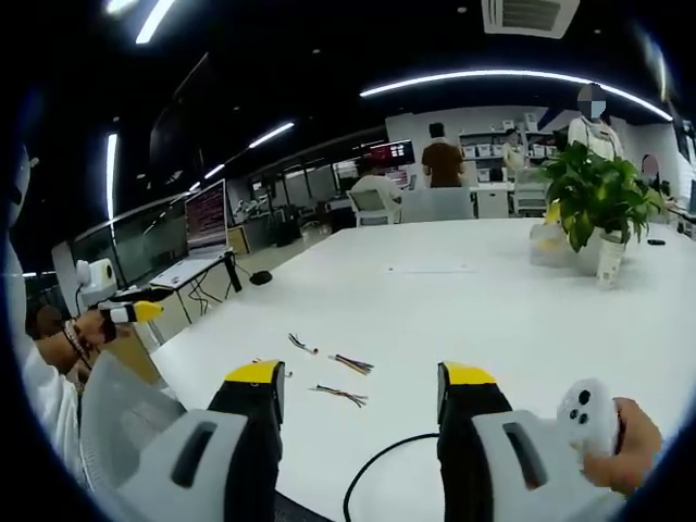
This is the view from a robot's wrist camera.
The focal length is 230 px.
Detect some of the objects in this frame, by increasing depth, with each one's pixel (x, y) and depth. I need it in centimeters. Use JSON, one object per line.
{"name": "colored wire bundle", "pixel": [362, 368], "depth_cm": 32.6}
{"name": "white laptop", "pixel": [206, 212], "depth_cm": 71.6}
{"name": "black computer monitor", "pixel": [206, 212], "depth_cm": 71.6}
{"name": "black computer mouse", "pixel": [260, 277], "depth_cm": 76.2}
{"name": "white chair", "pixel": [424, 204], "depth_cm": 134.1}
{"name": "white chair", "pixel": [530, 193], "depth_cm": 203.1}
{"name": "white chair", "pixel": [370, 208], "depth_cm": 253.7}
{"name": "black computer monitor", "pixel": [394, 153], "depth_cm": 304.8}

